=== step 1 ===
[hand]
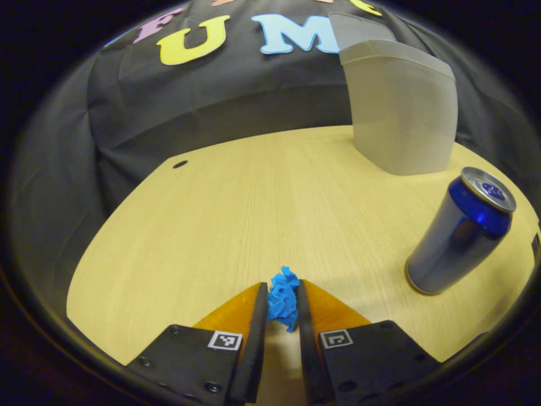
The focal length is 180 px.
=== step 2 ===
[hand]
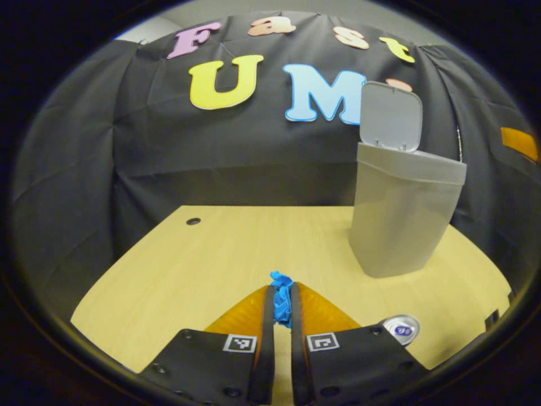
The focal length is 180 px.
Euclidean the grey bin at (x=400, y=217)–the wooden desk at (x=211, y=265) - 44.2 centimeters.
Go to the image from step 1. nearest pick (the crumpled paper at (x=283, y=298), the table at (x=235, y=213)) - The crumpled paper.
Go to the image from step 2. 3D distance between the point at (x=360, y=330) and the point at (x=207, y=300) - 34.1 centimeters.
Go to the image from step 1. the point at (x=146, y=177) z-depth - 75.5 centimeters.
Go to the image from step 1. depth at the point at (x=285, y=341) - 10.6 centimeters.
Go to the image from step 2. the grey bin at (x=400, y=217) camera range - 26.9 centimeters.
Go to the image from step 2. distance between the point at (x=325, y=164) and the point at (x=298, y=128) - 20.2 centimeters.
